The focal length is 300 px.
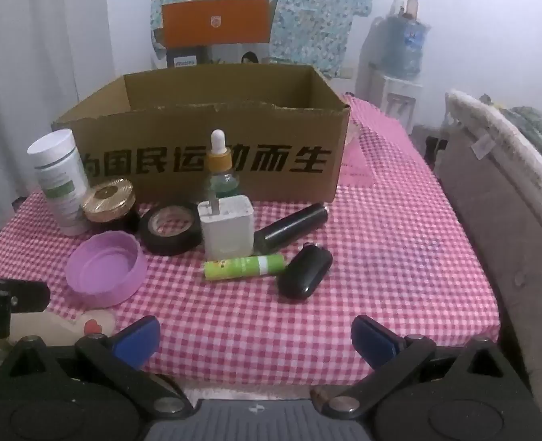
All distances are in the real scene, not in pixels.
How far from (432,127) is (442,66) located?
1.439 feet

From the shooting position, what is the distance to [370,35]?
59.89 inches

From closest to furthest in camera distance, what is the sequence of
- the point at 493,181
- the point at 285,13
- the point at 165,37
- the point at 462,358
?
the point at 462,358 → the point at 493,181 → the point at 165,37 → the point at 285,13

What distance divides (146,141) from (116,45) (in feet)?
4.456

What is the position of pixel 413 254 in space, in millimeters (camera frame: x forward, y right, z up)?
(271, 141, -31)

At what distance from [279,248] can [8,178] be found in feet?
4.485

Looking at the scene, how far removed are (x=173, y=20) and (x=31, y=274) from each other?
1126 millimetres

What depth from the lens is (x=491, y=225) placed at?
0.521m

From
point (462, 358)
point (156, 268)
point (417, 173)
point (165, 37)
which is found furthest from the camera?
point (165, 37)

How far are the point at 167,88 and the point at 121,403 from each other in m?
0.466

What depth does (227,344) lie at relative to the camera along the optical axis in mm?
196

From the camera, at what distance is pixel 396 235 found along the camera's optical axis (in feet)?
0.948

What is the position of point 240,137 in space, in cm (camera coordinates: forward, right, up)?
(25.9, -2.7, 7.4)

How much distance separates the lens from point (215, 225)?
225 mm

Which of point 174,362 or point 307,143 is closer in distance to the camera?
point 174,362

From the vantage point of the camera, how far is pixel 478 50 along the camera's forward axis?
138.4cm

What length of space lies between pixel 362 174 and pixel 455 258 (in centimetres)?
15.9

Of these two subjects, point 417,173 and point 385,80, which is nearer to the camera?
point 417,173

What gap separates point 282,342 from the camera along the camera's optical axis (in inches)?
7.83

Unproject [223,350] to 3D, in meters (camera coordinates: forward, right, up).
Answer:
(0.193, -0.033, -0.090)

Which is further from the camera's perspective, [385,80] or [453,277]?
[385,80]

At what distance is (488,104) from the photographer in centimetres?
51.9

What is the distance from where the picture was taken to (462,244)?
11.17 inches
